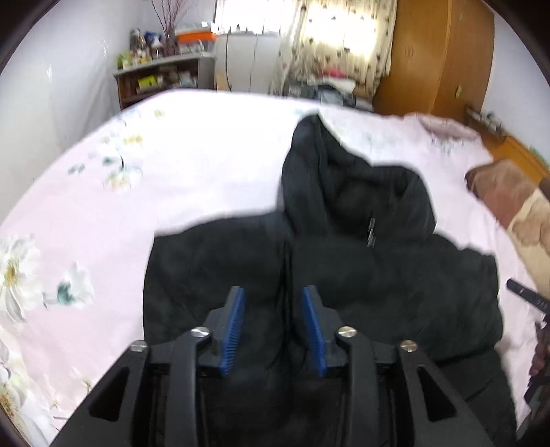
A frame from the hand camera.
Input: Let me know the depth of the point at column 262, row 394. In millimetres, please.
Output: 117 millimetres.
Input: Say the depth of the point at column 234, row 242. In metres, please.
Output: 0.181 metres.
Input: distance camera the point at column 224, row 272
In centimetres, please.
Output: 16.6 centimetres.
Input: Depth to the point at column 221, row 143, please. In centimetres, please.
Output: 42.6 centimetres.
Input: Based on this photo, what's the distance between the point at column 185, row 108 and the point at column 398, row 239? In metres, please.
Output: 0.733 metres.
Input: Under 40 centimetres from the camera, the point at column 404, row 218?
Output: Yes.
